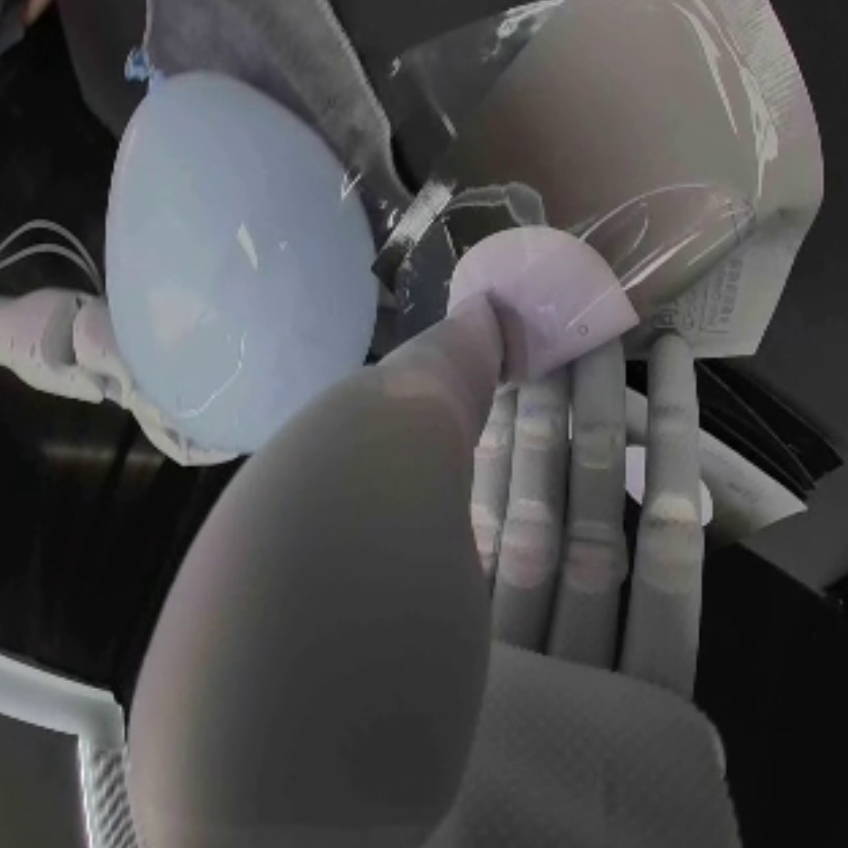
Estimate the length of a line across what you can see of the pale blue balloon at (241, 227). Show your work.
Real size: about 17.3 cm
Edge pixels: (241, 85), (241, 451)
Size in the image = 451 - 85 = 366 px
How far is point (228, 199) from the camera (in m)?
0.15
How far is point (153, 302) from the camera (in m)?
0.15
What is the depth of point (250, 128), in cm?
15.1
